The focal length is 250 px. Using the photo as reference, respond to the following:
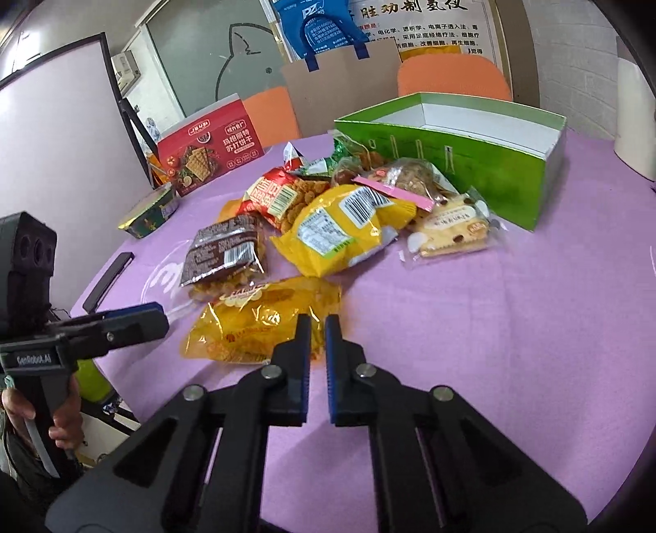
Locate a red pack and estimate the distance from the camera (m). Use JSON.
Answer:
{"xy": [275, 197], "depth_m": 0.251}

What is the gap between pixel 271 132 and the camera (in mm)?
910

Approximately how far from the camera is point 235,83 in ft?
3.504

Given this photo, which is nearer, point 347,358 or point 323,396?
point 347,358

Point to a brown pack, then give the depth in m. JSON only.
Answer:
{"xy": [226, 254], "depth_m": 0.215}

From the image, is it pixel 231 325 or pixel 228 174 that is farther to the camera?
pixel 228 174

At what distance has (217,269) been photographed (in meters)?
0.207

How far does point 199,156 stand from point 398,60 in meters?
0.670

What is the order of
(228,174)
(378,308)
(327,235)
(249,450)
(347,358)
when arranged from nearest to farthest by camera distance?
(249,450) → (347,358) → (378,308) → (327,235) → (228,174)

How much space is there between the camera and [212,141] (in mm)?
482

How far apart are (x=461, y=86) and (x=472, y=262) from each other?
657 mm

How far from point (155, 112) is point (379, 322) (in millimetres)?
2039

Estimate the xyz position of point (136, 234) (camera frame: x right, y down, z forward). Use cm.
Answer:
(-37.1, -4.9, 42.3)

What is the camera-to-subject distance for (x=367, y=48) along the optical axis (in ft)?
1.944

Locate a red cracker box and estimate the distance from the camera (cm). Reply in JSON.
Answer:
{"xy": [213, 148], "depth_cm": 49.2}

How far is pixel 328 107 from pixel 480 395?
2.949 ft

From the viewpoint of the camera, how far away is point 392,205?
180 mm

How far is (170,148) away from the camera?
465 millimetres

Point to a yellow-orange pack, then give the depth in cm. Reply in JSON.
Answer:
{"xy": [263, 320], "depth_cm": 14.2}

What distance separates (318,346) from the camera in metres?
0.145

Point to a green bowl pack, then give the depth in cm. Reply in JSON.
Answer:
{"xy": [152, 213], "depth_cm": 41.1}

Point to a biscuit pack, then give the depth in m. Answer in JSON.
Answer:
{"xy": [447, 234], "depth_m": 0.173}

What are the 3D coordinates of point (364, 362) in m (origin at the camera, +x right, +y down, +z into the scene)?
(0.018, 0.039, 0.087)
